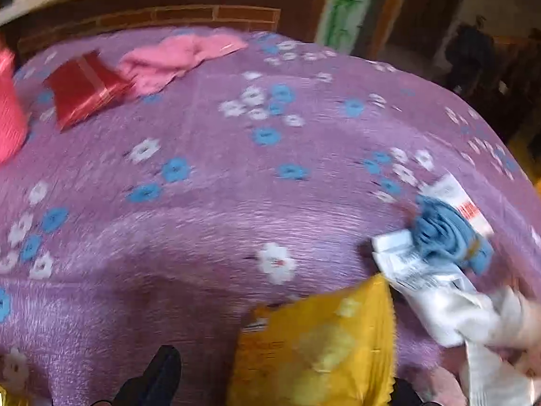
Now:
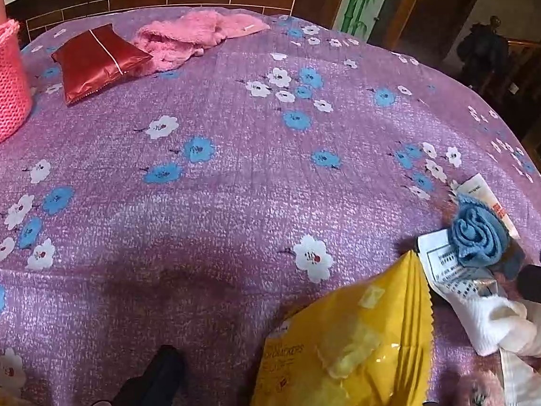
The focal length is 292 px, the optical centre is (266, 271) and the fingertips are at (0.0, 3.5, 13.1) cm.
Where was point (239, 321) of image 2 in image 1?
[210, 318]
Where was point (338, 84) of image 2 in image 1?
[310, 98]
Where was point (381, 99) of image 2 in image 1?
[351, 109]
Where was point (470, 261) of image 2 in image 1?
[433, 258]
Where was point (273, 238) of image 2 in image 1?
[239, 246]
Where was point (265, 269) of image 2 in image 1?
[233, 273]
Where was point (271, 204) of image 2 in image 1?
[238, 216]
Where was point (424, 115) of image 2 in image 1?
[395, 121]
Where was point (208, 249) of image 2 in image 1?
[182, 257]
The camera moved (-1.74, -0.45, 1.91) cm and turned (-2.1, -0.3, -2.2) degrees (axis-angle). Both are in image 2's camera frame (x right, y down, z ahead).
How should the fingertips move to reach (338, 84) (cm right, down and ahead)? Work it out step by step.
In image 1: (310, 98)
Lens distortion: too large to triangulate
Estimated depth ≈ 23.5 cm
Right of the camera ≈ 7.0 cm
Down from the camera ≈ -18.1 cm
Offset = (right, down, depth) - fingertips = (7.0, -18.1, 23.5) - (0.0, 3.5, 13.1) = (7.0, -21.6, 10.4) cm
Would closing now pinch that exact spot? no
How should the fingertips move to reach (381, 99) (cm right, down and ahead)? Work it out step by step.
In image 1: (351, 109)
Lens distortion: too large to triangulate
Estimated depth ≈ 23.2 cm
Right of the camera ≈ 11.2 cm
Down from the camera ≈ -16.7 cm
Offset = (right, down, depth) - fingertips = (11.2, -16.7, 23.2) - (0.0, 3.5, 13.1) = (11.2, -20.2, 10.1) cm
Would closing now pinch that exact spot? no
